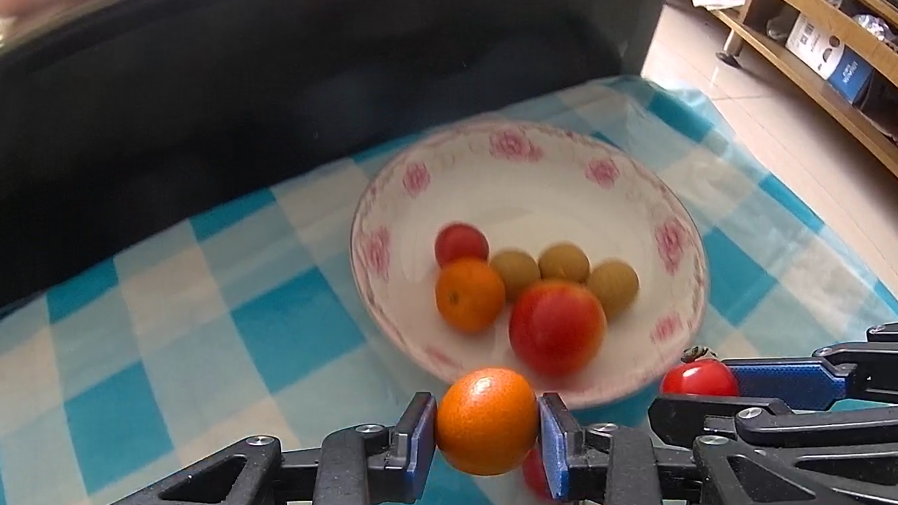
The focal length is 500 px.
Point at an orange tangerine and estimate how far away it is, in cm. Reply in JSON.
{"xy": [486, 418], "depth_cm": 12.7}
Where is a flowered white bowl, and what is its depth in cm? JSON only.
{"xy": [682, 239], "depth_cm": 24.4}
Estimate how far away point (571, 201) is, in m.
0.277
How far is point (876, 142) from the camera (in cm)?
73.0
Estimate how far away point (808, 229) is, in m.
0.280
